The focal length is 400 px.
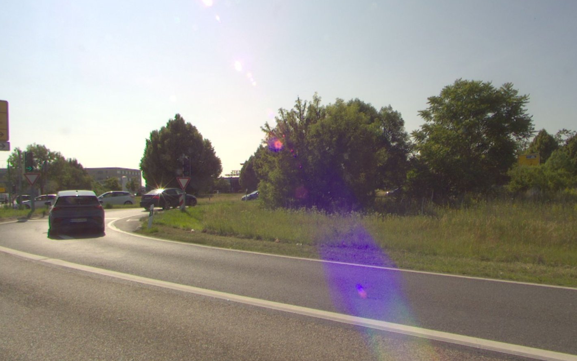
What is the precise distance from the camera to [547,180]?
35040mm

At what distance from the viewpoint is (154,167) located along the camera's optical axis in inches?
1932

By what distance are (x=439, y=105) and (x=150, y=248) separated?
1070 inches

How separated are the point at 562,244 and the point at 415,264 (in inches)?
200

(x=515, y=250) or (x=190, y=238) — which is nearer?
(x=515, y=250)

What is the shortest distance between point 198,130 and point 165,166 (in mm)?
6681

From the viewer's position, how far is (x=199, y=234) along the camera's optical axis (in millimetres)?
14669

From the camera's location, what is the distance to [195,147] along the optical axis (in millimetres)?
49232

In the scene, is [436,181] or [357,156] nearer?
[357,156]

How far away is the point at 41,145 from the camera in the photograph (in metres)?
63.6

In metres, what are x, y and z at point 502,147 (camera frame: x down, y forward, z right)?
(-2.34, 28.48, 15.68)

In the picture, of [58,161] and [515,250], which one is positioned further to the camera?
[58,161]

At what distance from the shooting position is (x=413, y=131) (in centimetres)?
3619

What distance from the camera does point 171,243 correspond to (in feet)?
39.9

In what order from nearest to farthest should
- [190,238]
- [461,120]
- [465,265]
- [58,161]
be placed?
1. [465,265]
2. [190,238]
3. [461,120]
4. [58,161]

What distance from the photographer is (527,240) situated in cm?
1090

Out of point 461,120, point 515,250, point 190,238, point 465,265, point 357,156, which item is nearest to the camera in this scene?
point 465,265

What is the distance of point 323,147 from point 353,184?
4659 millimetres

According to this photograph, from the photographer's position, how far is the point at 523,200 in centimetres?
2444

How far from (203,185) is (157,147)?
703cm

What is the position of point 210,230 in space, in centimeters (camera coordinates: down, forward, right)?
(179, 1505, -288)

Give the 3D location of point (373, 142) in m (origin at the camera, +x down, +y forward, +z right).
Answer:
(-2.69, 29.66, 6.42)

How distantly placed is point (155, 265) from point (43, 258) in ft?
9.61
